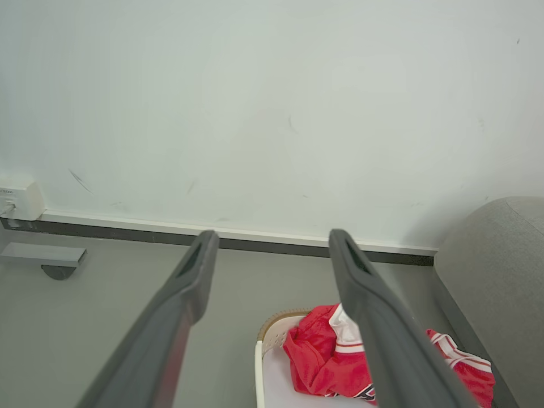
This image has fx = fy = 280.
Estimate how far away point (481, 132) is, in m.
0.619
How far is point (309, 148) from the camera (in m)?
0.630
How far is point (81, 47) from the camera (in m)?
0.494
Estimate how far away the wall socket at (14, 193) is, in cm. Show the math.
Physical span: about 11.1 cm
Edges: (6, 175), (26, 220)
Span in pixels = sqrt((26 - 6)^2 + (220 - 175)^2) = 49 px
Depth = focal length * physical span / span in pixels = 280 * 11.1 / 49 = 63.4 cm
